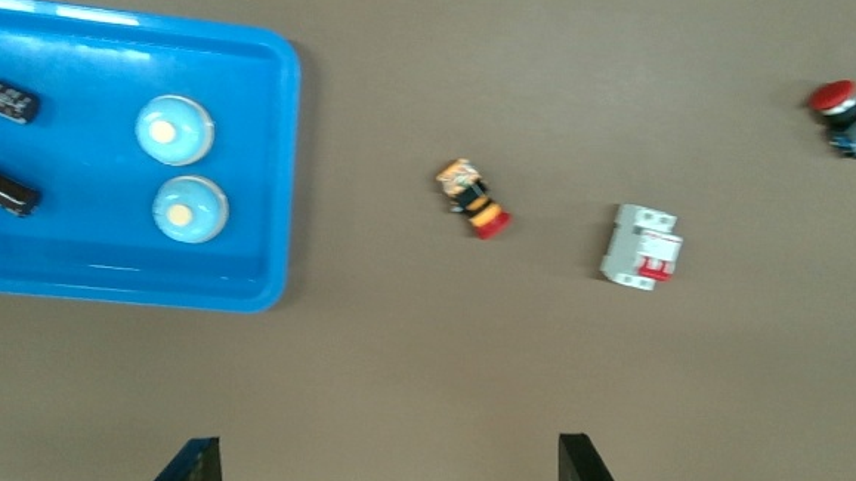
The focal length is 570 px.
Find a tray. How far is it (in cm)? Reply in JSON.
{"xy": [113, 287], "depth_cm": 54.0}
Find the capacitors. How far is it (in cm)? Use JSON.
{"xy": [0, 96], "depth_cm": 49.8}
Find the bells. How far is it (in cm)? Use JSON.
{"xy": [173, 130], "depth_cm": 49.9}
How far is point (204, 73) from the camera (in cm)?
52.9
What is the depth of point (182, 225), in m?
0.518
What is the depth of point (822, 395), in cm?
64.8
